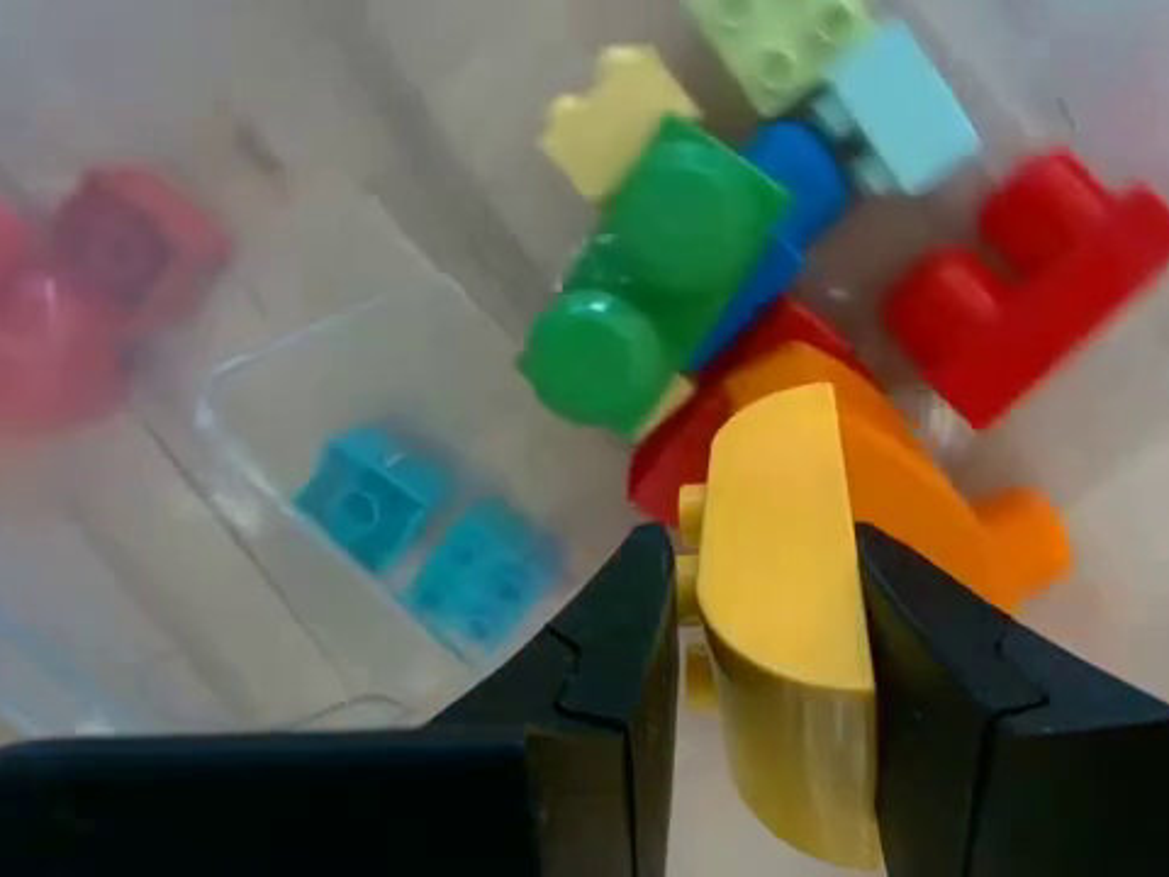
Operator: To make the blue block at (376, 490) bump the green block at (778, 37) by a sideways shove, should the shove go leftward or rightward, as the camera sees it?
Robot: Rightward.
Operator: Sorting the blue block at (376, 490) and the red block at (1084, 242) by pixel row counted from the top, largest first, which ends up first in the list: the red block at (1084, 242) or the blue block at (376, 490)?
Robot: The blue block.
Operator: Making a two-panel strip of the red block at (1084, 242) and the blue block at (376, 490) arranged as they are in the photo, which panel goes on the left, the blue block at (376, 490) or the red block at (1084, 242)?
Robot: The blue block.
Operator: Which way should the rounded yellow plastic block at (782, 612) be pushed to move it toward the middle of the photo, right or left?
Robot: Left.
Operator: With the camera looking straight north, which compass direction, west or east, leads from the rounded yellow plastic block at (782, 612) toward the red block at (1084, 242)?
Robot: East.
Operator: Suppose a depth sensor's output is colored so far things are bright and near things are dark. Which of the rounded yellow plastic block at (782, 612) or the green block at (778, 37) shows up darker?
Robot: The rounded yellow plastic block.
